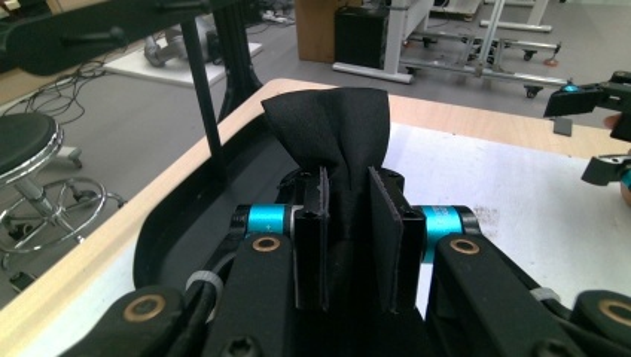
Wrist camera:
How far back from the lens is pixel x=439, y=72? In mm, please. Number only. 1972
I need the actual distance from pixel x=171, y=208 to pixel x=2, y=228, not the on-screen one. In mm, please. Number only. 1204
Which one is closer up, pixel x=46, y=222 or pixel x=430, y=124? pixel x=430, y=124
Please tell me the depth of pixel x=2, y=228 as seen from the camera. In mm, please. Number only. 1071
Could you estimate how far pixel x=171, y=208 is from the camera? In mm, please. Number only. 297
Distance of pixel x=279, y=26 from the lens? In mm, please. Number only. 2763
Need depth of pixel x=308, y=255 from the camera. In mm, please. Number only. 79
